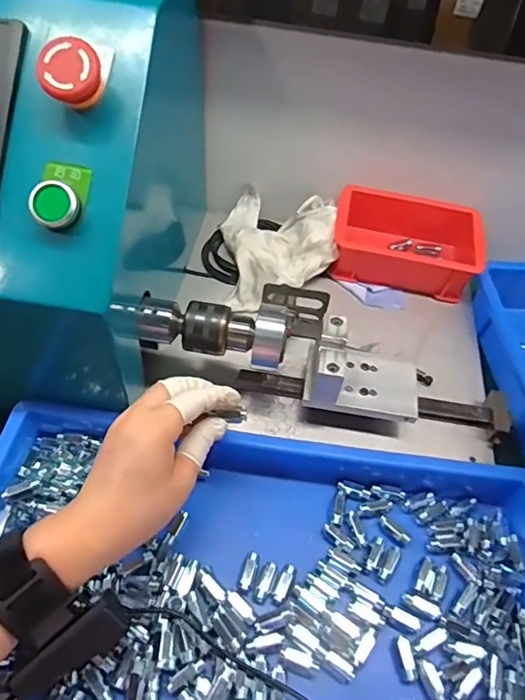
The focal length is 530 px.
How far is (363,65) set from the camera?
0.51 m

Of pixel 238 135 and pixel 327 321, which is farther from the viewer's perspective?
pixel 238 135

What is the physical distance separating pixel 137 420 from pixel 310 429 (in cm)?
16.9

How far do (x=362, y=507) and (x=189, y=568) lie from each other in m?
0.14

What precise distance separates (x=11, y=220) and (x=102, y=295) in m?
0.07

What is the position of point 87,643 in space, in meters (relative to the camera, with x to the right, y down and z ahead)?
(-0.107, 0.180, 0.324)

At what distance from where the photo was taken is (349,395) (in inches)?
17.20

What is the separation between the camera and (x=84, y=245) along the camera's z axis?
0.34m

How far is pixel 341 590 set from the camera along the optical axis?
0.39 meters

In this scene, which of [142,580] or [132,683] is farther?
[142,580]

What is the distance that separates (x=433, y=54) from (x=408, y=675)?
516mm

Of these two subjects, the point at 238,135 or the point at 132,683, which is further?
the point at 238,135

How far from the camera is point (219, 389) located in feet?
1.21

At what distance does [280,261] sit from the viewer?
1.804 ft

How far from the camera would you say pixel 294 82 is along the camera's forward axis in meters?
0.53

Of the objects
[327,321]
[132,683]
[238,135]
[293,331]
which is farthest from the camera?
[238,135]

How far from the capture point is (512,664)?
36.6cm

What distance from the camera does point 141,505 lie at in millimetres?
329

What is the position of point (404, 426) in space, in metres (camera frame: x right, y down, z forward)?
(0.127, 0.068, 0.471)

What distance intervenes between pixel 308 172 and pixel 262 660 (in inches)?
18.50

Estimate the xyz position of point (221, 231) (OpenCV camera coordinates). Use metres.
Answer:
(-0.046, -0.131, 0.586)

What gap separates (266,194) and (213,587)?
416mm

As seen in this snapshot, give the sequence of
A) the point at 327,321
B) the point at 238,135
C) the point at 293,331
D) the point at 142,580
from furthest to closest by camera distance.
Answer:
1. the point at 238,135
2. the point at 293,331
3. the point at 327,321
4. the point at 142,580
